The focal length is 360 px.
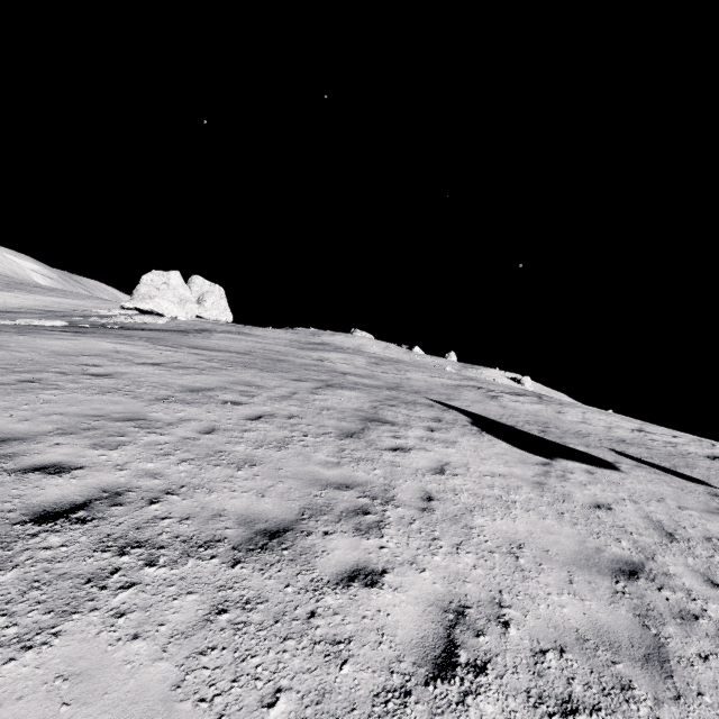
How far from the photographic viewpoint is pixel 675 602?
4.54 metres

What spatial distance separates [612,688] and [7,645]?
480cm

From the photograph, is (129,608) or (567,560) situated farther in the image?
(567,560)

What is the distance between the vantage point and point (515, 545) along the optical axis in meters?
5.06

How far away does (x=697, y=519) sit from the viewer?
754 cm

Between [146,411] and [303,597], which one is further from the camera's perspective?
[146,411]

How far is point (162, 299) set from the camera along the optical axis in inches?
1528

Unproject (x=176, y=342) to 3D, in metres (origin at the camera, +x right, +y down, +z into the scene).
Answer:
(-7.84, -0.75, 15.43)

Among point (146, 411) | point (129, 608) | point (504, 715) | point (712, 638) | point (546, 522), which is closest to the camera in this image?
point (504, 715)

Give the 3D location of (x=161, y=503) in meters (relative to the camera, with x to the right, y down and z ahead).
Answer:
(-2.40, 1.75, 4.35)

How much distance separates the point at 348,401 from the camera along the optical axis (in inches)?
443

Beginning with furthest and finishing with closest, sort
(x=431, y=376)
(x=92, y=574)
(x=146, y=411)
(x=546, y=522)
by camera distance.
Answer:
(x=431, y=376) → (x=146, y=411) → (x=546, y=522) → (x=92, y=574)

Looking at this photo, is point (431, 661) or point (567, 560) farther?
point (567, 560)

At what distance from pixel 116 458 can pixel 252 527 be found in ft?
7.95

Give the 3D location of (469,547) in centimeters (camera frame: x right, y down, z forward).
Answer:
(146, 250, 478)

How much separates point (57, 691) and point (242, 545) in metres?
1.76

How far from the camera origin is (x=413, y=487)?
621cm

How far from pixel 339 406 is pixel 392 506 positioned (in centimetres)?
526

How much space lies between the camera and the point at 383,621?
11.0ft

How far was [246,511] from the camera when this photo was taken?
454 cm

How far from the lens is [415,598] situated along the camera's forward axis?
3705mm

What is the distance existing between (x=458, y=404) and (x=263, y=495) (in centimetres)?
1192

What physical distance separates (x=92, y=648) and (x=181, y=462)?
296 cm
